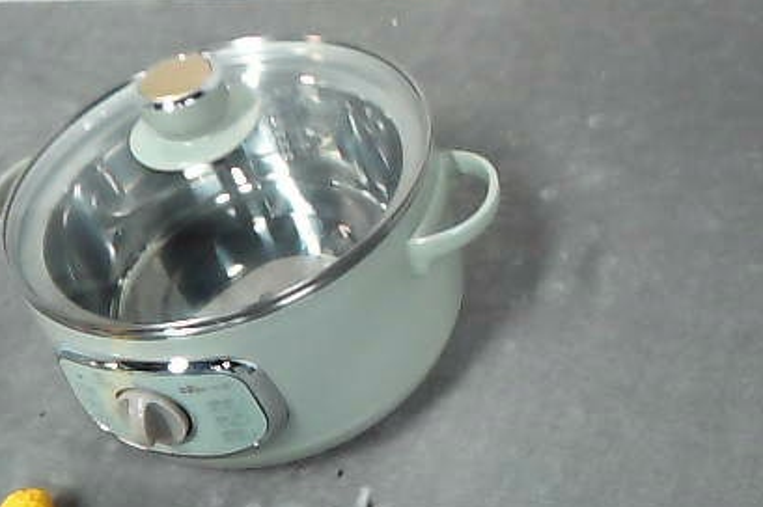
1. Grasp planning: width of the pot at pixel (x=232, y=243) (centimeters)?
22.0 cm
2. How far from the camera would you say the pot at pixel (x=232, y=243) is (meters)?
0.561 m
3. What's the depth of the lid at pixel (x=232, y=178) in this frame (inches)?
20.8 in
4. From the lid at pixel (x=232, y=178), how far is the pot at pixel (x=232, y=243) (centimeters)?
4.9 cm
